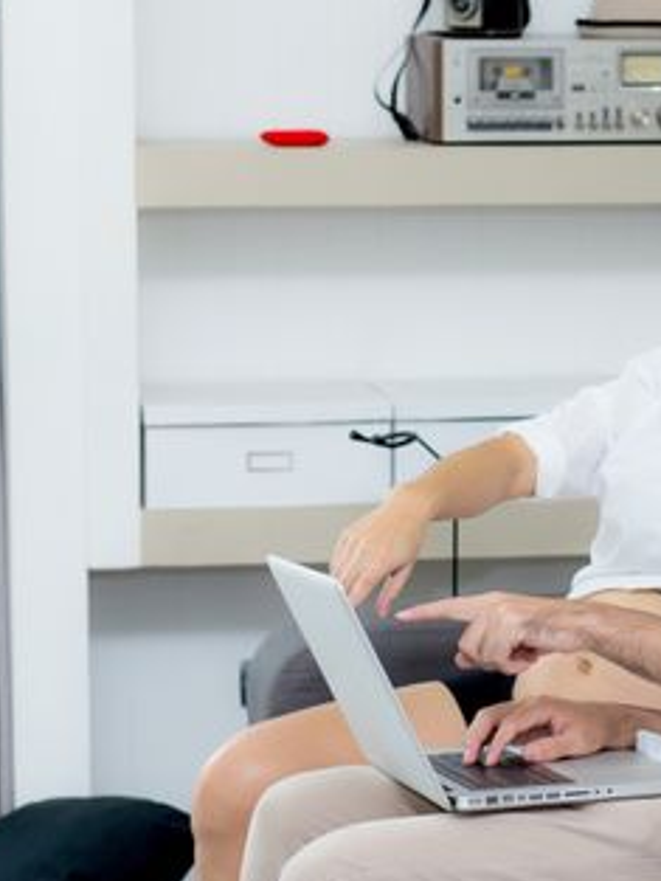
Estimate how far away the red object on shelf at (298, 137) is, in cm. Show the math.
Edges: (259, 137), (330, 137)
Actual size ≈ 11.0 cm
Size in the image = 330 − 259 = 71 px
Focal length ≈ 3630 px
Depth = focal length × actual size / size in the image = 3630 × 11.0 / 71 = 562.4 cm
